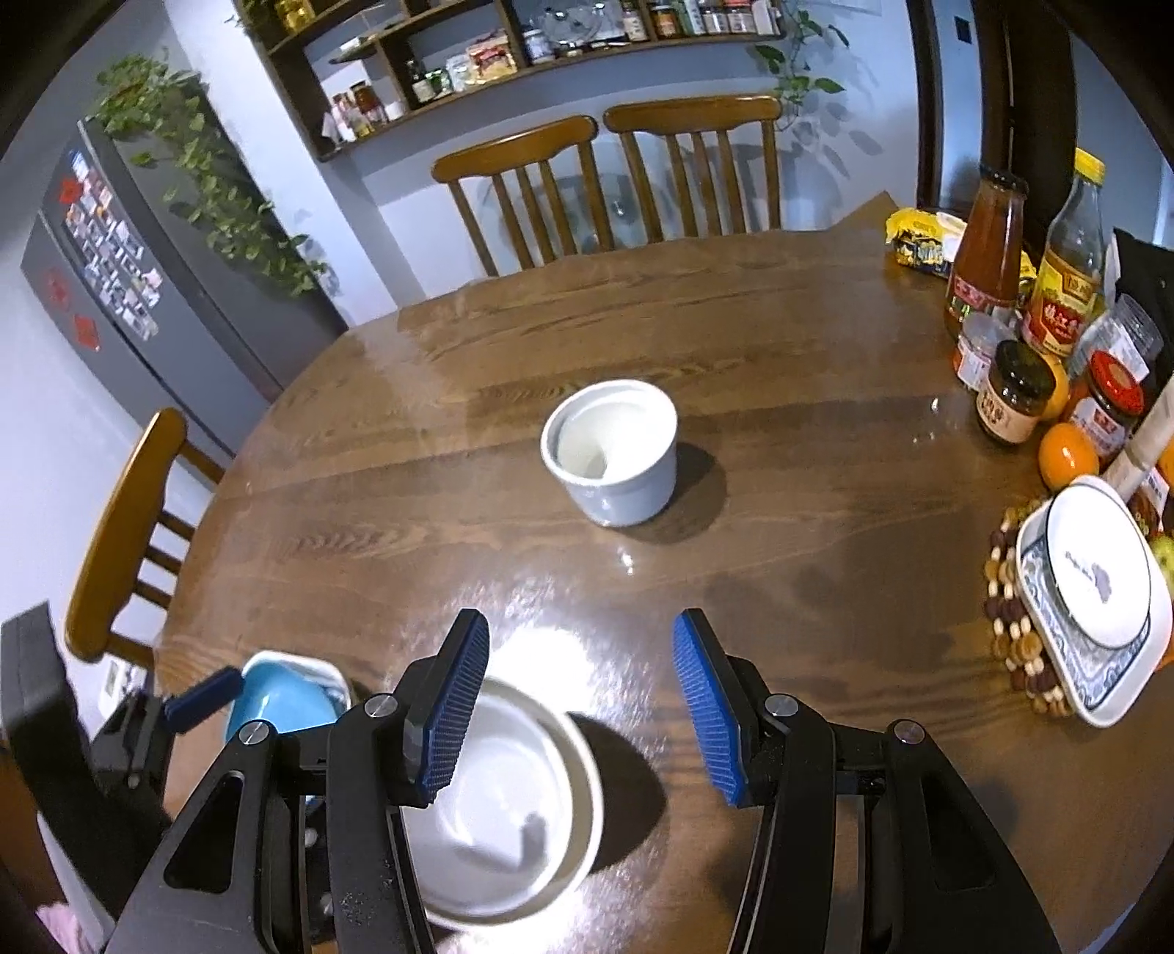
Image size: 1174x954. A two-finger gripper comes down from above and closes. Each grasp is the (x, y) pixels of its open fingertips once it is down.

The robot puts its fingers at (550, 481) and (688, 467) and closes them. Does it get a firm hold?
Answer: Yes

